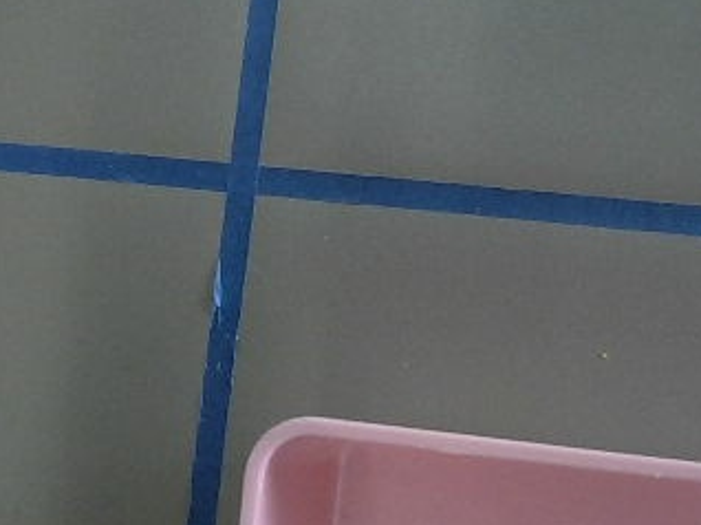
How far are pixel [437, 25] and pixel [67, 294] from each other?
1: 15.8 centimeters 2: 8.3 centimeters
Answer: 1: 15.8 centimeters
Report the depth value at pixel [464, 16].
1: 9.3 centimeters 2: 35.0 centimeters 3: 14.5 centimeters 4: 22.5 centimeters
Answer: 2: 35.0 centimeters
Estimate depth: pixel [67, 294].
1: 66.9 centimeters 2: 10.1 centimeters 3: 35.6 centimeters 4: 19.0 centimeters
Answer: 3: 35.6 centimeters
